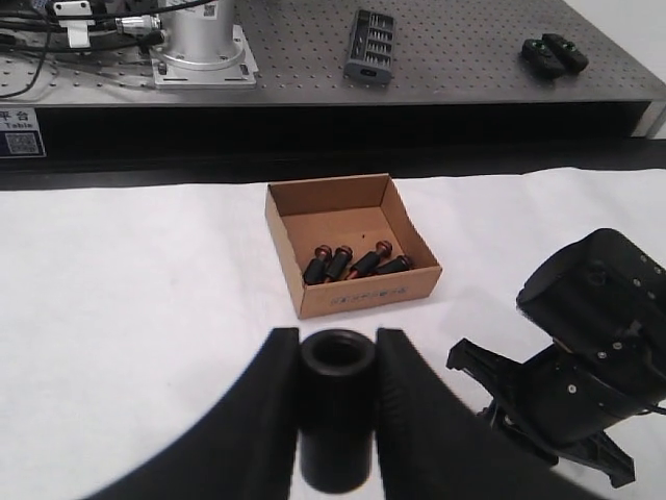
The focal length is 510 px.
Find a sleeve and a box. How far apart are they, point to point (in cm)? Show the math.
Sleeve: pixel (337, 417), depth ≈ 10.5 cm
Box: pixel (363, 296), depth ≈ 51.6 cm
Gap across the image ≈ 4.2 cm
Depth gap = 51.6 - 10.5 = 41.1 cm
Distance = √(gap across the image² + depth gap²) = √(4.2² + 41.1²) = 41.3 cm
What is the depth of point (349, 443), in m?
0.109
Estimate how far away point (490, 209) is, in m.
0.690
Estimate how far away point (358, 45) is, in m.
0.795
